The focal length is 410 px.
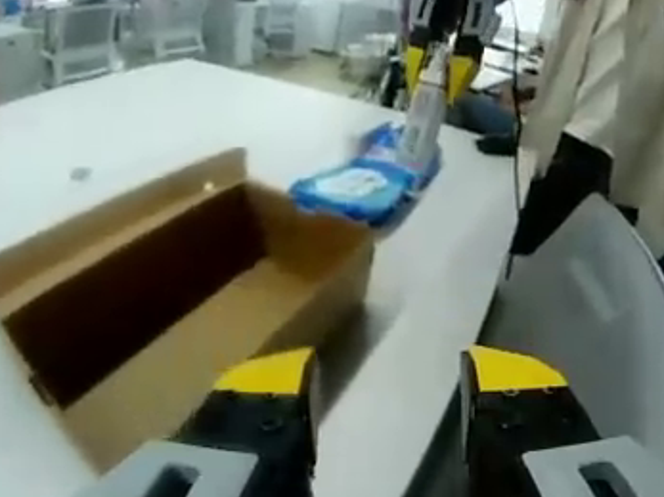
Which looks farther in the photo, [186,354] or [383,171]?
[383,171]

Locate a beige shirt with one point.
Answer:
(655,54)

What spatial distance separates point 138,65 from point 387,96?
8.354 feet

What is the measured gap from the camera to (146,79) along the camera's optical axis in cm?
100.8

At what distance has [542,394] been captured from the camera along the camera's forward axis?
8.1cm

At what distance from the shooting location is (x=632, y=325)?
0.721ft

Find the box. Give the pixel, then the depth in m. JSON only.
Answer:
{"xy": [177, 293], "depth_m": 0.368}

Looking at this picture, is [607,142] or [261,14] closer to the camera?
[607,142]

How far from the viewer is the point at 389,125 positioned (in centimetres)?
67.6

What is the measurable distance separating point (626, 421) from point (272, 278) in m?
0.349

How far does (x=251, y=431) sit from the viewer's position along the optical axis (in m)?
0.078

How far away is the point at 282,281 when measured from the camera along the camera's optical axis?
1.395 feet

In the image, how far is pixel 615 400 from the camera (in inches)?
7.40

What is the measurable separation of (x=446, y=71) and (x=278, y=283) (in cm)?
26.9

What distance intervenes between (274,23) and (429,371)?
483.9cm

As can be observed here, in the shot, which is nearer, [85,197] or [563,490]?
[563,490]

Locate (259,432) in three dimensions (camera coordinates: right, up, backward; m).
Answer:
(-0.016, -0.039, -0.078)

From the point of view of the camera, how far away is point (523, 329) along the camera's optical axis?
354mm

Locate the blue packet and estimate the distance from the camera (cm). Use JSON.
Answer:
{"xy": [368, 182], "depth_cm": 53.7}

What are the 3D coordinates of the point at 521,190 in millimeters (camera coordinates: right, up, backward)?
(335, 97, -656)
